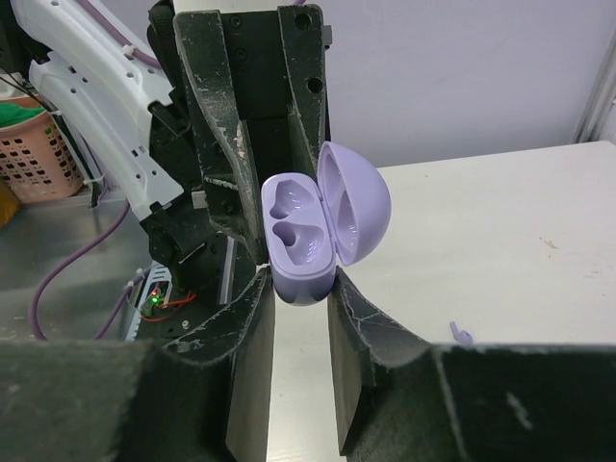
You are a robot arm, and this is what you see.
1. If I'm looking through this camera, how far away is point 357,410?
A) 13.8 centimeters
B) 27.5 centimeters
C) 6.9 centimeters
C
2. distance point 30,125 and point 273,255
A) 144.1 centimeters
B) 76.1 centimeters
C) 21.2 centimeters
D) 40.2 centimeters
B
3. Camera-to-point 30,125 range?
A) 66.7 centimeters
B) 124.9 centimeters
A
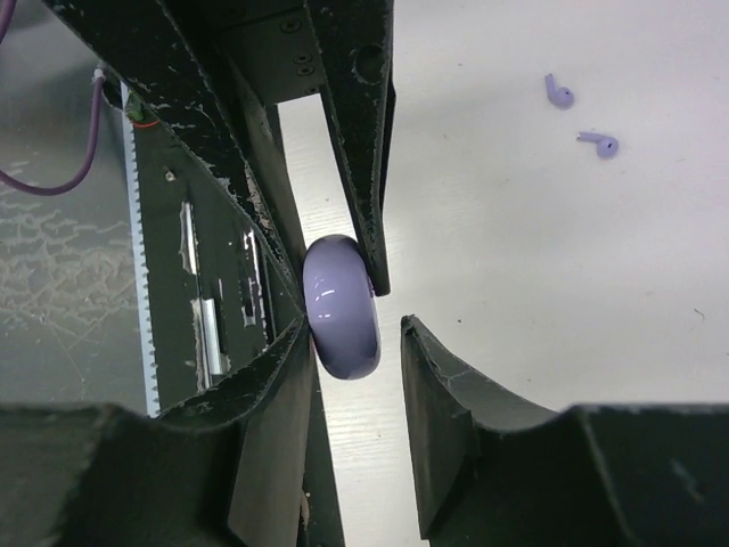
4. If I'm looking through this camera, how far away is point 189,522?
A) 6.9 centimeters
B) 4.7 centimeters
C) 3.3 centimeters
B
5. distance point 50,386 and point 238,523
A) 203.8 centimeters
B) 47.5 centimeters
C) 98.4 centimeters
B
6. Camera-to-point 515,253 range?
A) 179.3 centimeters
B) 105.7 centimeters
C) 62.3 centimeters
D) 36.7 centimeters
D
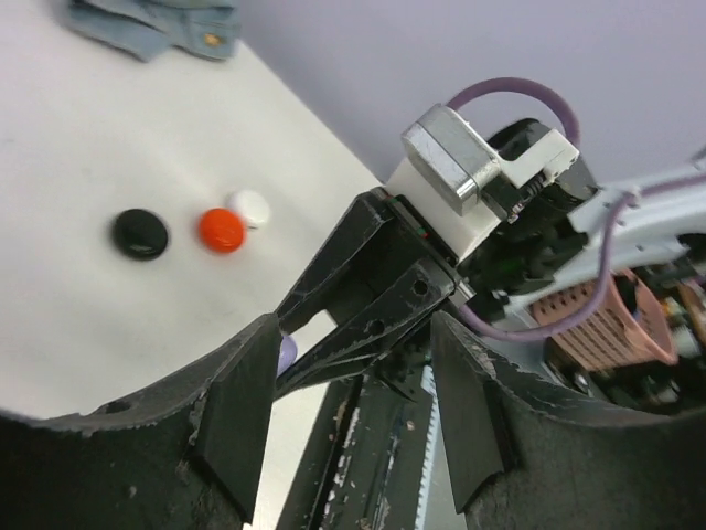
7. If I'm looking through this camera, how far away is point 78,390?
A) 54.6 centimeters
B) 30.4 centimeters
B
8. distance point 39,504 and point 78,390
A) 31.9 centimeters
B) 82.6 centimeters
C) 19.8 centimeters
D) 51.3 centimeters
A
9. Camera-to-point 273,69 range?
A) 100.0 centimeters
B) 70.7 centimeters
B
